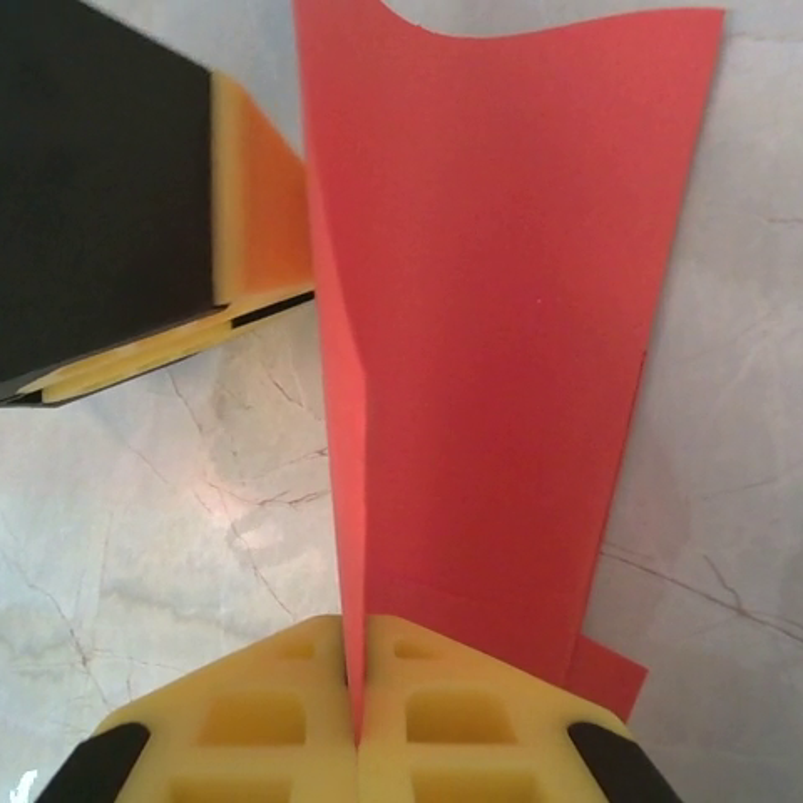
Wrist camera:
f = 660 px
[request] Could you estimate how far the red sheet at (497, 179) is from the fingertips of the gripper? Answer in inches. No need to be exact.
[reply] 3 in
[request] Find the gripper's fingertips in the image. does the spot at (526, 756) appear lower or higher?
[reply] lower
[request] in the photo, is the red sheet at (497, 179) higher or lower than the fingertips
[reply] higher
